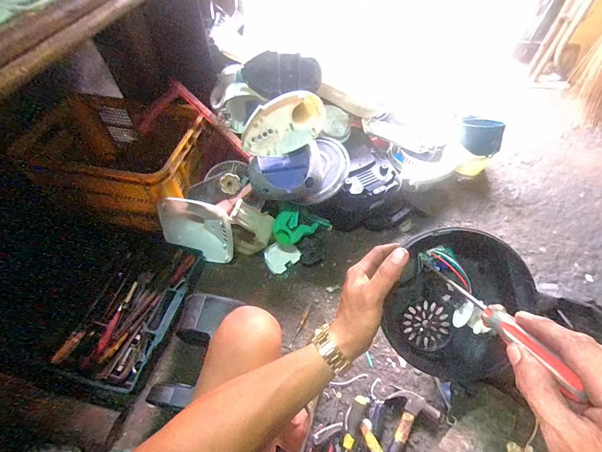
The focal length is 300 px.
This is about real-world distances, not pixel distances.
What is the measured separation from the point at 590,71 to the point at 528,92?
0.728ft

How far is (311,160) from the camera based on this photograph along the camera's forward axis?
88.4cm

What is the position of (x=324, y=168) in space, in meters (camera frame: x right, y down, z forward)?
(0.069, -0.173, 0.901)

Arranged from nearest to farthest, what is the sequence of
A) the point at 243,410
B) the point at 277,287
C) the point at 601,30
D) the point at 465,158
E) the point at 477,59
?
the point at 243,410
the point at 277,287
the point at 465,158
the point at 601,30
the point at 477,59

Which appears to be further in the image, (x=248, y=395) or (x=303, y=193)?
(x=303, y=193)

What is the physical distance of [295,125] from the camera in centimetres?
85.0

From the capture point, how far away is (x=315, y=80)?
89.0 centimetres

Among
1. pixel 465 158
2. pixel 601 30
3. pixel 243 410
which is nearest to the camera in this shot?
pixel 243 410

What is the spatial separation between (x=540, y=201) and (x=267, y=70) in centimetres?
106.7

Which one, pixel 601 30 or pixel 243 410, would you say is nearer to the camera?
pixel 243 410

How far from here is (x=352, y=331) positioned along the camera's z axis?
0.340m

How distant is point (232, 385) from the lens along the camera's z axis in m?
0.346

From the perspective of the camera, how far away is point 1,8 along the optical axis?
413 mm

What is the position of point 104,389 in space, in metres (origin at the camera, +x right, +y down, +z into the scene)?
(-0.482, 0.398, 0.740)

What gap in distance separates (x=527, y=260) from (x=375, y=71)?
3.621 feet

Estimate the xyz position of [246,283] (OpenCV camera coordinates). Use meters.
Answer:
(-0.173, 0.183, 0.963)

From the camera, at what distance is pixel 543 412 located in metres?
0.195

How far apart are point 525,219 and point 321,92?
839 millimetres

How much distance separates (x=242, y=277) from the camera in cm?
96.4

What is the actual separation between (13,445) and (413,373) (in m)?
0.944

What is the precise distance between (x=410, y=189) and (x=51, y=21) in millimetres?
1049

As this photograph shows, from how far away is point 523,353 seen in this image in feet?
0.735

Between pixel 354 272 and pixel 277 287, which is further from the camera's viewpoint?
pixel 277 287
